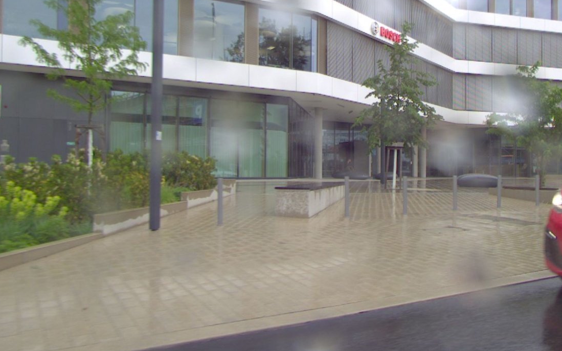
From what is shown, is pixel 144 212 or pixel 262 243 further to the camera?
pixel 144 212

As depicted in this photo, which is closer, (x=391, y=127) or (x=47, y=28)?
(x=47, y=28)

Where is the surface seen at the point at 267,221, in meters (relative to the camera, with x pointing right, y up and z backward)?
(-0.25, -0.89, -10.21)

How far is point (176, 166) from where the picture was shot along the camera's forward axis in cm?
1445

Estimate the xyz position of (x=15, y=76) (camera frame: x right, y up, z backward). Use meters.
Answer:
(-11.20, 4.05, -21.78)

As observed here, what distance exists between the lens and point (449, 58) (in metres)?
41.4

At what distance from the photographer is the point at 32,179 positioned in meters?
9.82

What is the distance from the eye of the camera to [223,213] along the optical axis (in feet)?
37.2

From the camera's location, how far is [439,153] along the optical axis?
5251cm

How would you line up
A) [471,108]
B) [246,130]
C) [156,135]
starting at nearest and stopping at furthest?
1. [156,135]
2. [246,130]
3. [471,108]

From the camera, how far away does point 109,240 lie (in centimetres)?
886

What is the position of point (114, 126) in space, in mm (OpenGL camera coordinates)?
(-7685, 2216, -23739)

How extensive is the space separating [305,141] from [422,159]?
14503 mm

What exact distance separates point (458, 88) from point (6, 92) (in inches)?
1354

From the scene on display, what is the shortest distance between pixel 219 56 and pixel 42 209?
16100 mm

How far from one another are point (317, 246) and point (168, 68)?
681 inches

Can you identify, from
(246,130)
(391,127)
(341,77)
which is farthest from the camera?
(246,130)

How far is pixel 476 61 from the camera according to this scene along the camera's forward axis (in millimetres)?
42646

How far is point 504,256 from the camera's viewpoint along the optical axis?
23.4 ft

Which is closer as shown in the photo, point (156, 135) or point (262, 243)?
point (262, 243)

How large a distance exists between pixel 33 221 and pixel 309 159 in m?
29.6

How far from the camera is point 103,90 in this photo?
39.3ft

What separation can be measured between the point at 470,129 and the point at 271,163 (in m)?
23.6
